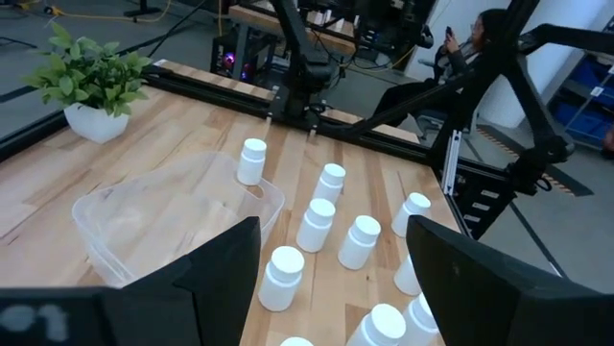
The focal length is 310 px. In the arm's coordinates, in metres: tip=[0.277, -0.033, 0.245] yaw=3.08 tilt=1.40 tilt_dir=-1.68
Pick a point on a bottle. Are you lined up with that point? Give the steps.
Bottle: at (282, 278)
Where the gripper would land if it went straight down: below the picture
Error right in the picture ≈ 0.016 m
Error up in the picture ≈ 0.137 m
Picture right, in the arm's axes = (cos(yaw), sin(yaw)) = (cos(3.08), sin(3.08)) = (-0.998, 0.062)
Picture up, in the arm's axes = (-sin(yaw), cos(yaw)) = (-0.062, -0.998)
Move = error right × picture right + error up × picture up = 0.016 × (-0.998, 0.062) + 0.137 × (-0.062, -0.998) = (-0.024, -0.136) m
Target = tip + move = (0.277, -0.033) + (-0.024, -0.136) = (0.253, -0.169) m
Length of the move = √((-0.024)² + (-0.136)²) = 0.138 m
Lined up (within 0.02 m)? 0.138 ≥ 0.02, so no
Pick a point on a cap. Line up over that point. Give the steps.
Cap: at (366, 230)
Where the gripper would land if it went straight down: below the picture
Error right in the picture ≈ 0.114 m
Error up in the picture ≈ 0.225 m
Picture right, in the arm's axes = (cos(yaw), sin(yaw)) = (cos(3.08), sin(3.08)) = (-0.998, 0.062)
Picture up, in the arm's axes = (-sin(yaw), cos(yaw)) = (-0.062, -0.998)
Move = error right × picture right + error up × picture up = 0.114 × (-0.998, 0.062) + 0.225 × (-0.062, -0.998) = (-0.128, -0.217) m
Target = tip + move = (0.277, -0.033) + (-0.128, -0.217) = (0.149, -0.250) m
Length of the move = √((-0.128)² + (-0.217)²) = 0.252 m
Already lined up (within 0.02 m)? 0.252 ≥ 0.02, so no
